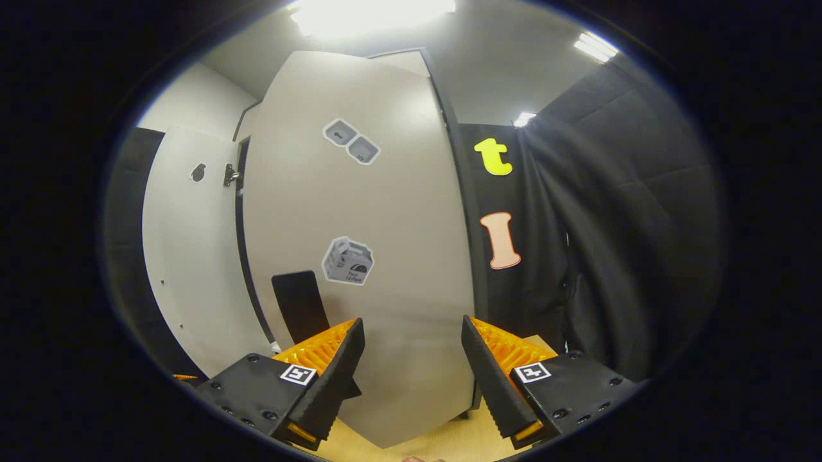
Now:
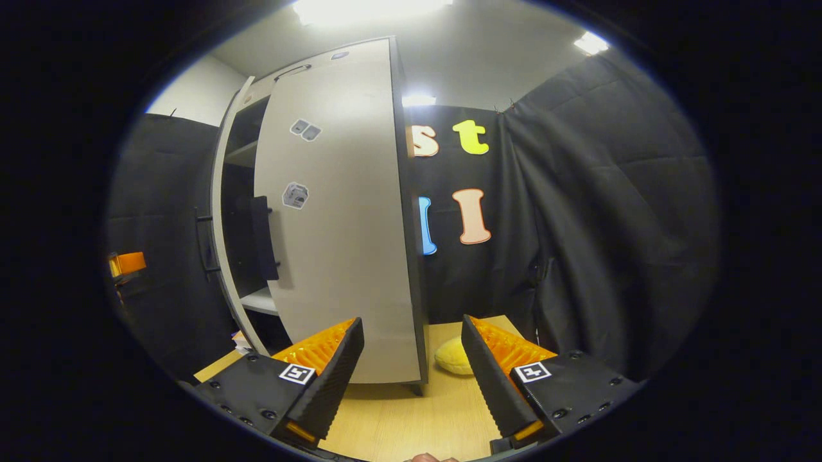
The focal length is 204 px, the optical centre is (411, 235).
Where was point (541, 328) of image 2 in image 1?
[571, 344]
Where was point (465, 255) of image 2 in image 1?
[495, 278]
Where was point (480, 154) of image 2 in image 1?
[504, 175]
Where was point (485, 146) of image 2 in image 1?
[509, 166]
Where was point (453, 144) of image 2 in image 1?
[476, 166]
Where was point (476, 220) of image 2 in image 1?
[505, 244]
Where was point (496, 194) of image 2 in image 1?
[522, 215]
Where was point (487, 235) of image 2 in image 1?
[516, 258]
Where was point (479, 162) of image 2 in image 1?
[503, 183]
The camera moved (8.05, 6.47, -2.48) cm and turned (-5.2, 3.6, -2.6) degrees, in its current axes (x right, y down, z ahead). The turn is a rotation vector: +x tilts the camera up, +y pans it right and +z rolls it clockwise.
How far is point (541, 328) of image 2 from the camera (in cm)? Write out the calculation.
In image 1: (571, 344)
Lens distortion: too large to triangulate
Depth by eye ≈ 75.6 cm
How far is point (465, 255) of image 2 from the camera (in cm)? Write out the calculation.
In image 1: (495, 278)
Lens distortion: too large to triangulate
Depth by eye ≈ 96.5 cm
